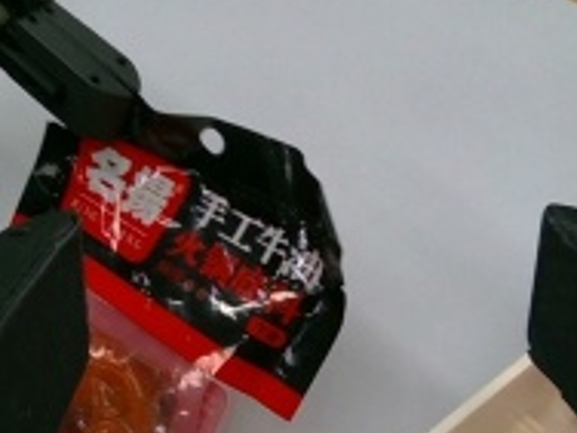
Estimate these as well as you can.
I'd like the distance from the camera to the packet at 204,250. Round it.
Answer:
19cm
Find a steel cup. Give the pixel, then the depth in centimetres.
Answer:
There isn't a steel cup in this view.
